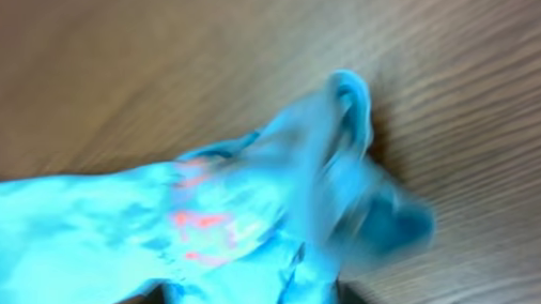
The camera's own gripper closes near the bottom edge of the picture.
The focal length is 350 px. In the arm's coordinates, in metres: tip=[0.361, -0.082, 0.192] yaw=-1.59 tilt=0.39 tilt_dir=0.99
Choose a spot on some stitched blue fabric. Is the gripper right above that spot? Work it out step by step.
Stitched blue fabric: at (46, 263)
Going straight down, the gripper lands at: (334, 160)
Error right in the image ≈ -0.330 m
Error up in the image ≈ -0.149 m
Image right, in the arm's axes = (cos(yaw), sin(yaw)) = (cos(-1.59), sin(-1.59)) = (-0.019, -1.000)
Image up, in the arm's axes = (-sin(yaw), cos(yaw)) = (1.000, -0.019)
Move = error right × image right + error up × image up = -0.330 × (-0.019, -1.000) + (-0.149) × (1.000, -0.019) = (-0.143, 0.333) m
Goal = tip + move = (0.361, -0.082) + (-0.143, 0.333) = (0.218, 0.251) m
Distance to move = √((-0.143)² + 0.333²) = 0.362 m
Lined up (within 0.02 m)? 0.362 ≥ 0.02, so no
